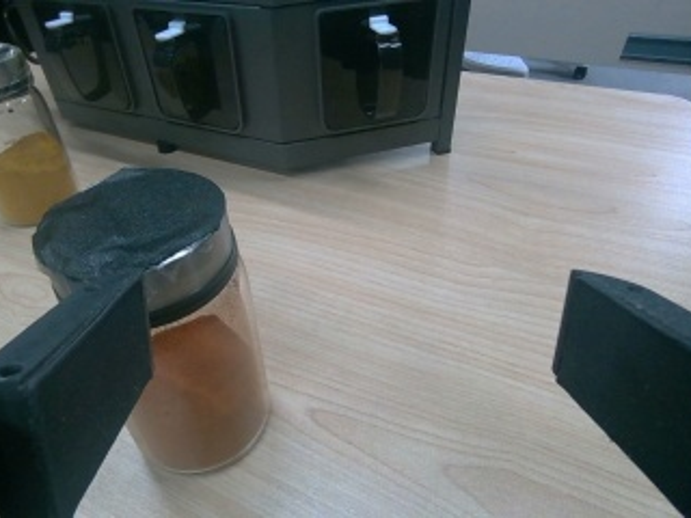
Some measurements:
depth of the point at column 543, row 387 = 19.4 cm
the point at column 191, row 145 depth estimate = 34.4 cm
distance camera to the point at column 633, row 493 = 16.1 cm
